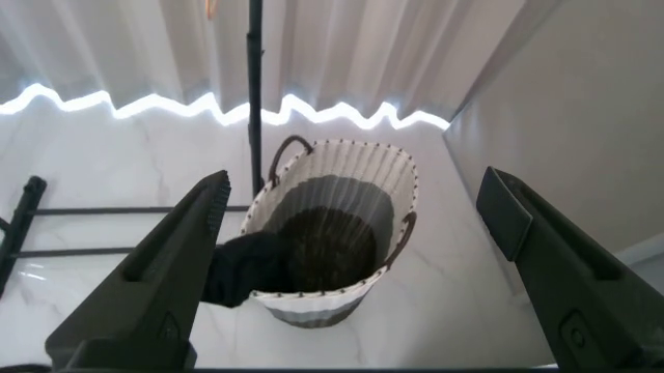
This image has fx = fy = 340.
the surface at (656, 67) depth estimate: 858 millimetres
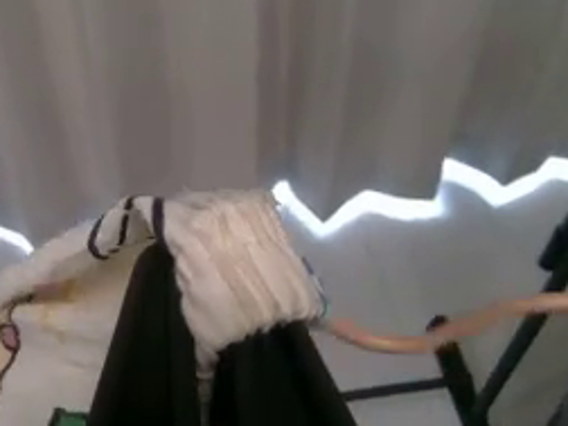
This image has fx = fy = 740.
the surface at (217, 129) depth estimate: 1390 millimetres
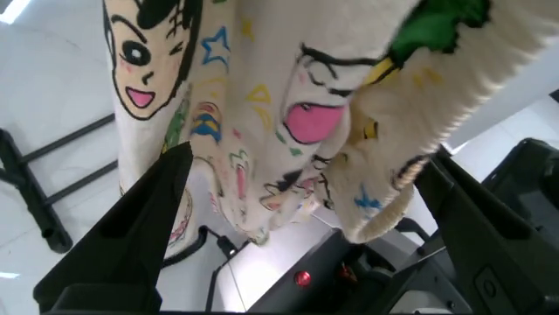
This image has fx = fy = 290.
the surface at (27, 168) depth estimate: 762 millimetres
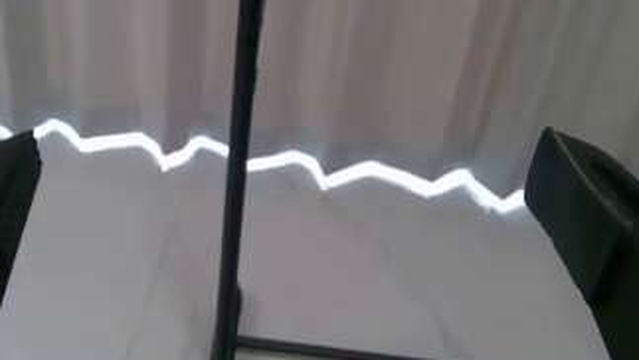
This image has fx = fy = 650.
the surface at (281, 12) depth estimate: 1279 millimetres
